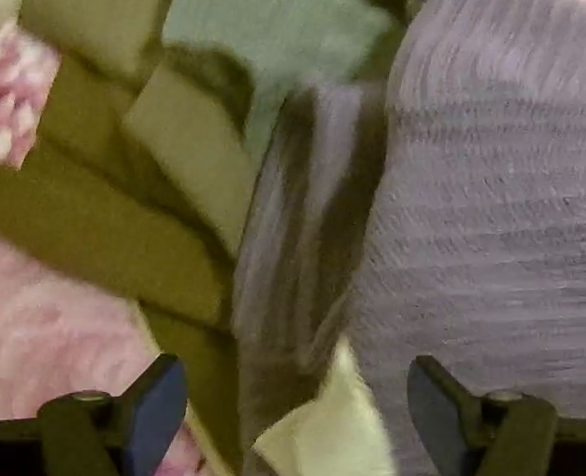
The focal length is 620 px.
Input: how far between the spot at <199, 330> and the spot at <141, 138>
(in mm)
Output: Somewhere around 96 millimeters.
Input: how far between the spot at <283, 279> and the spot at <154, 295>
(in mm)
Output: Somewhere around 75 millimeters.
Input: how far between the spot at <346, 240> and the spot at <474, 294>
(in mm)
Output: Somewhere around 54 millimeters.
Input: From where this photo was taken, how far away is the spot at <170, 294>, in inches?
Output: Estimated at 11.6 inches.
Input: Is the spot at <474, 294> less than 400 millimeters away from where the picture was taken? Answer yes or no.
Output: Yes
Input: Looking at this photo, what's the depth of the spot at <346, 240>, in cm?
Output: 24.1 centimeters or so.
